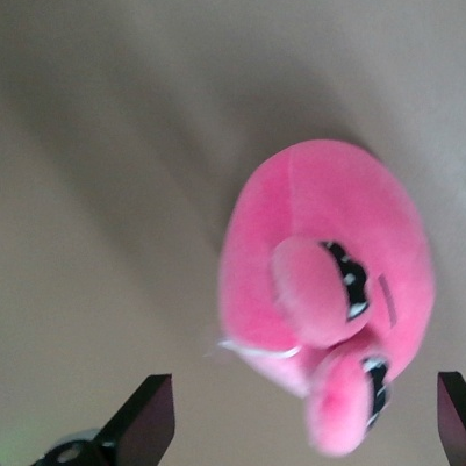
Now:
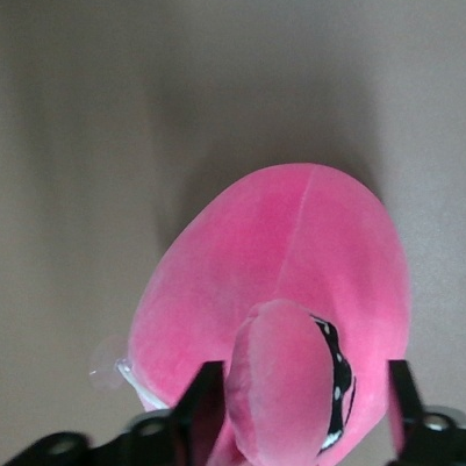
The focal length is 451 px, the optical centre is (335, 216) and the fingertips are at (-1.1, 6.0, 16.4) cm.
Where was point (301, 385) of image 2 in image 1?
[310, 277]
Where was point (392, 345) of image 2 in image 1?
[402, 244]
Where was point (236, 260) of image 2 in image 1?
[261, 234]
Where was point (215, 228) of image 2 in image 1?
[241, 220]
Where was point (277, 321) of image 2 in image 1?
[286, 249]
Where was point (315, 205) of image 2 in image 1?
[300, 171]
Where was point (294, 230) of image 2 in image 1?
[292, 195]
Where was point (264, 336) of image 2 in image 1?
[280, 260]
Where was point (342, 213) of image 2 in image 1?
[322, 167]
